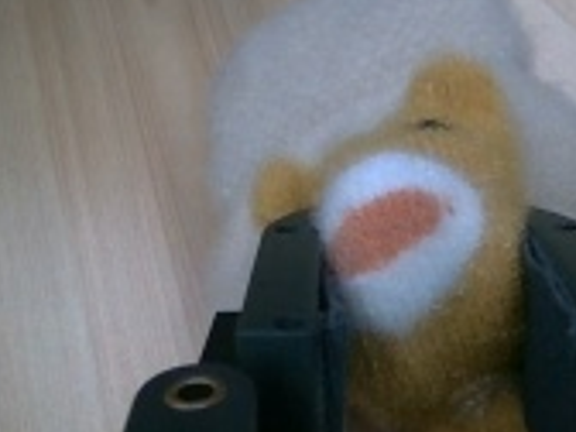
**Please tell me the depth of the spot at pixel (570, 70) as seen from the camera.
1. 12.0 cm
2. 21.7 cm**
2

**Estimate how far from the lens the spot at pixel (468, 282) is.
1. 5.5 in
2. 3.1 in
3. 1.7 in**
2

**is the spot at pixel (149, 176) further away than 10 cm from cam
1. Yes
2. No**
1

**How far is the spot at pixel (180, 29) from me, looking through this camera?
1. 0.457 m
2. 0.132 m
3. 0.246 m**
3

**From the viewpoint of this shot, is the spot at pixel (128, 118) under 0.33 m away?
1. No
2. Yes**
2

